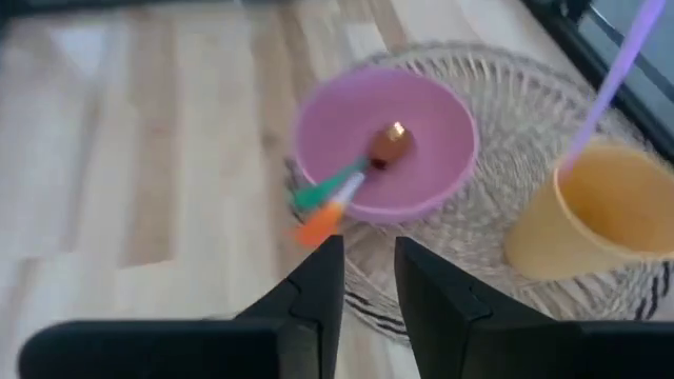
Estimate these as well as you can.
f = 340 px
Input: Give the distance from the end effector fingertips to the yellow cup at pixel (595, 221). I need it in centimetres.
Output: approx 23.8 centimetres
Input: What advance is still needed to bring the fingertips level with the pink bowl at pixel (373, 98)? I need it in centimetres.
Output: 24.6 centimetres forward.
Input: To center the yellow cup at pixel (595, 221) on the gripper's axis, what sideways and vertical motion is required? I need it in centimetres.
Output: It's 18.5 centimetres right and 5.8 centimetres down in the gripper's frame.
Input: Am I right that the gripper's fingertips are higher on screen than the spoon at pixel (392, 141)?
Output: No.
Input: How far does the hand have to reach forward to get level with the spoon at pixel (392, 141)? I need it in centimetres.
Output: The spoon at pixel (392, 141) is 22.8 centimetres ahead.
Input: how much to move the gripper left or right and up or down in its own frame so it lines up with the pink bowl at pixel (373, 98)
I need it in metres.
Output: The alignment correction needed for the pink bowl at pixel (373, 98) in the gripper's own frame is 0.023 metres right and 0.022 metres up.
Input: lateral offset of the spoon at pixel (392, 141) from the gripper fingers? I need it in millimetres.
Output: About 40 millimetres right, I think.
